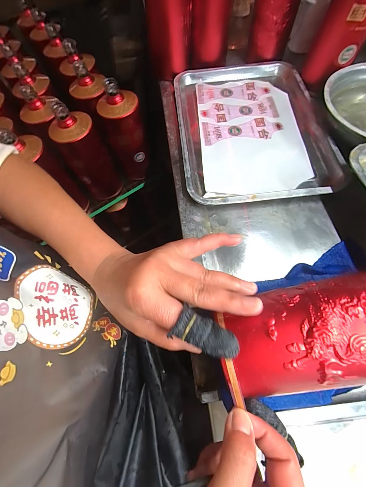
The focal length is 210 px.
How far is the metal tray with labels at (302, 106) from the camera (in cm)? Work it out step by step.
Endpoints: (182, 163), (346, 164)
Actual size ≈ 30.5 cm
Size in the image = sqrt((346 - 182)^2 + (164 - 163)^2) = 164 px
Distance from the camera = focal length * actual size / size in the image = 210 * 30.5 / 164 = 39.1 cm
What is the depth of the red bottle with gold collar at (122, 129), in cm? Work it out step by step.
Endpoints: (112, 77), (132, 180)
Actual size ≈ 23.0 cm
Size in the image = sqrt((132 - 112)^2 + (180 - 77)^2) = 105 px
Distance from the camera = focal length * actual size / size in the image = 210 * 23.0 / 105 = 46.0 cm
